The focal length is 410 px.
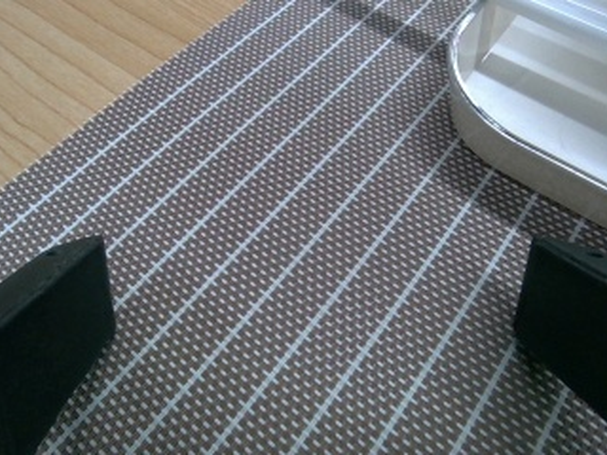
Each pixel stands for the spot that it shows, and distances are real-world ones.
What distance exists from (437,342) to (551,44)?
10.9 centimetres

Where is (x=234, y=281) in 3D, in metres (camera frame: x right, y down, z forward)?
(-0.017, 0.013, 0.099)

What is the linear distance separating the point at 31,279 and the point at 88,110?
76mm

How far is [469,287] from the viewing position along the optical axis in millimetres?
101

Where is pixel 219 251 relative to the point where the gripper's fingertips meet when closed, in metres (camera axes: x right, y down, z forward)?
(-0.022, -0.002, -0.011)

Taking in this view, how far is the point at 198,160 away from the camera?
0.114 m

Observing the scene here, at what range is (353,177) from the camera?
0.114m

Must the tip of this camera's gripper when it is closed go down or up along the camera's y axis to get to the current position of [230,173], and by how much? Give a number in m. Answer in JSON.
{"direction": "up", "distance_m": 0.023}

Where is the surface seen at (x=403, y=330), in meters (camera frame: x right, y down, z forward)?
(0.022, 0.024, 0.095)

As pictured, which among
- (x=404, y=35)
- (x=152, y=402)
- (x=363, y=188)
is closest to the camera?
(x=152, y=402)

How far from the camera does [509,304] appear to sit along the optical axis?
10.0 centimetres

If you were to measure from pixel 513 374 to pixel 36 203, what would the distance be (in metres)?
0.124

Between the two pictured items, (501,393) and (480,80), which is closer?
(501,393)

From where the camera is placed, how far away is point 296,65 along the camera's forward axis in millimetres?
133

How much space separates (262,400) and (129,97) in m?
0.097

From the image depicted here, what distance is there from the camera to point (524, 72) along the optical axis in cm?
13.2

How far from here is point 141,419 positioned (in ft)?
0.273

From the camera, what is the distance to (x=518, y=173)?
0.111 m

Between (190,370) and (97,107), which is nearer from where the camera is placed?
(190,370)

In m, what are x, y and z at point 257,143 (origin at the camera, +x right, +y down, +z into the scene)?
(-0.014, -0.024, 0.118)

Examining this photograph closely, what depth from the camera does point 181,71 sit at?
0.130 m

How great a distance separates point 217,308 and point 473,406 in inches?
2.34

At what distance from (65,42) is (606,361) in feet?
0.553

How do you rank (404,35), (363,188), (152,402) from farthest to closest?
(404,35) > (363,188) > (152,402)

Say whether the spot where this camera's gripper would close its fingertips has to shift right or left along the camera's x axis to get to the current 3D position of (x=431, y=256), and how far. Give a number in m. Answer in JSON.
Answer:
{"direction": "right", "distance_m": 0.030}

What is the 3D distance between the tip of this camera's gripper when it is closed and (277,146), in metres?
0.033

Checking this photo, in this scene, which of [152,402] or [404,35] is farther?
[404,35]
